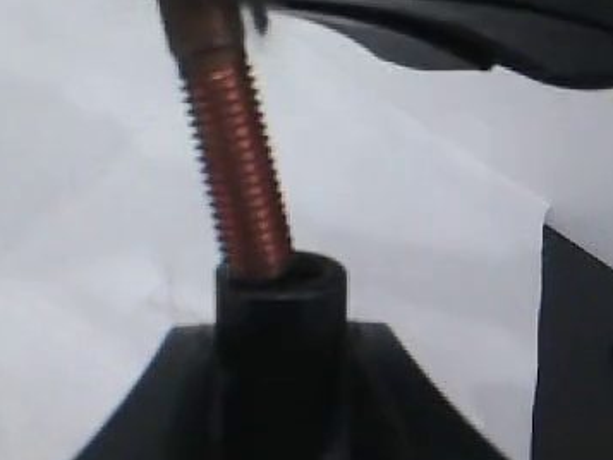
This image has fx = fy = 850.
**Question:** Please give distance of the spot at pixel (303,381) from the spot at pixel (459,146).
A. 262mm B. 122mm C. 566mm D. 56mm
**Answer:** C

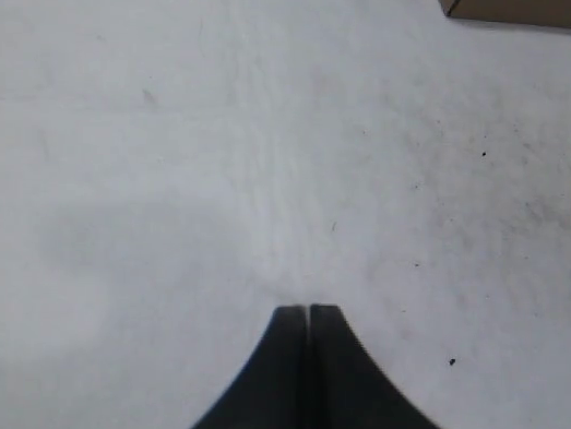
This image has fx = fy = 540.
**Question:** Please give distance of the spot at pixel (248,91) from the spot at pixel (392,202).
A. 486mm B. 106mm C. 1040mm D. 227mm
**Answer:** B

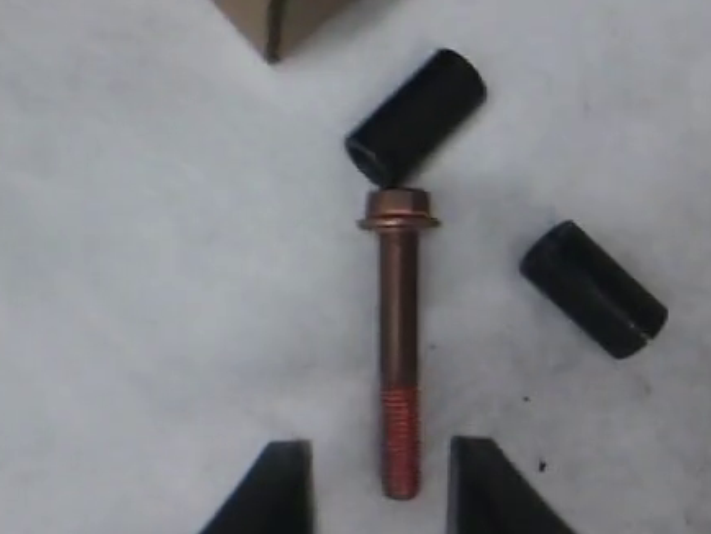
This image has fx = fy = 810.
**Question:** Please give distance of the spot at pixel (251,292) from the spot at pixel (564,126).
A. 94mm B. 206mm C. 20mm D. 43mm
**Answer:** A

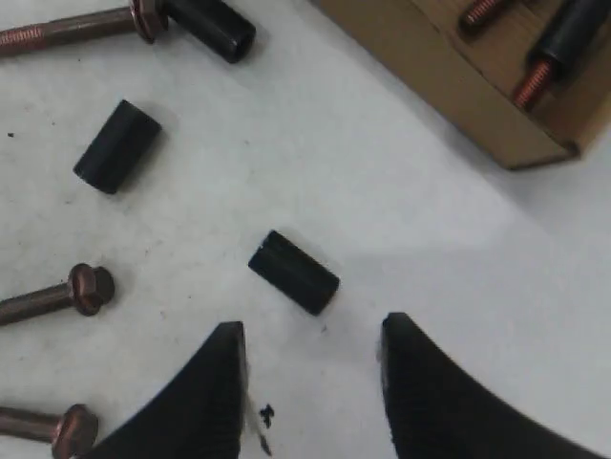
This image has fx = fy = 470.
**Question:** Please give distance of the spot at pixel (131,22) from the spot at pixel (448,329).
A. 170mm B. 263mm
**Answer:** A

